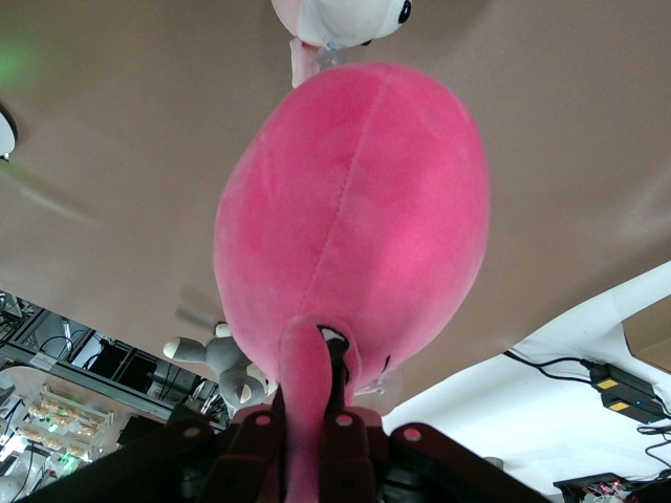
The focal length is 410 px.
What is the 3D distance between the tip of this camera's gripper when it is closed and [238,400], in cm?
82.1

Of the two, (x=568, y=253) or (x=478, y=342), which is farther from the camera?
(x=478, y=342)

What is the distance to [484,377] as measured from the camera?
0.89 metres

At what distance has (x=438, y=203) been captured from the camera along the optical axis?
0.551 feet

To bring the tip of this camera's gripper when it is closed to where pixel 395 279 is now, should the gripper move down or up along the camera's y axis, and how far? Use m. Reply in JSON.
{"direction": "up", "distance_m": 0.053}

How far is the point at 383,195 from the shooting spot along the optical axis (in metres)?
0.16

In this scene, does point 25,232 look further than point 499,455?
No

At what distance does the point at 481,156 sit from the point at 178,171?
550 mm

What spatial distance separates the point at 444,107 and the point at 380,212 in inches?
2.63

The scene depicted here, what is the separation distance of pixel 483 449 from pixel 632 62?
1088 millimetres

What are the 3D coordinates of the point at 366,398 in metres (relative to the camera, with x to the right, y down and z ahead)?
(0.011, 0.057, 0.162)

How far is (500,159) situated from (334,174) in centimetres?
40.1

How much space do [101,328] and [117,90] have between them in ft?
2.70

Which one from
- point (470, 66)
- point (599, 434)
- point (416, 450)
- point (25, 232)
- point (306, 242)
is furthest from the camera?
point (599, 434)

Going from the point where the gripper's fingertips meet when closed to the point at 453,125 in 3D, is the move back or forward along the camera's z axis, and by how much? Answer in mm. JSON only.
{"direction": "forward", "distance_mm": 20}

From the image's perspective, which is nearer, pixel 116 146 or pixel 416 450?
pixel 416 450

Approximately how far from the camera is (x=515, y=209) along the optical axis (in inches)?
21.58

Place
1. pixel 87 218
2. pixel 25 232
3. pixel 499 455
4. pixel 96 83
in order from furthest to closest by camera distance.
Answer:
pixel 499 455 > pixel 25 232 > pixel 87 218 > pixel 96 83

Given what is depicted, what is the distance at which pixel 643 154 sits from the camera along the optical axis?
1.491 feet

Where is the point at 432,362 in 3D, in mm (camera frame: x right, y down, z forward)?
(204, 231, 881)

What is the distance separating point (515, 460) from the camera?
1.18 m

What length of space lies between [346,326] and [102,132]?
62.5cm

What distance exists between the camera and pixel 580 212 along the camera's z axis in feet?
1.73

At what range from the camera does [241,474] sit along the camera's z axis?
0.09 m

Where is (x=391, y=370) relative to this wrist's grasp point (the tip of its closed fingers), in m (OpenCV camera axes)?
(0.033, -0.013, 0.011)

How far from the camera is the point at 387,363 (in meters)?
0.16

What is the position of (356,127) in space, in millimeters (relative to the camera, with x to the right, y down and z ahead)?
(8, -54, 171)
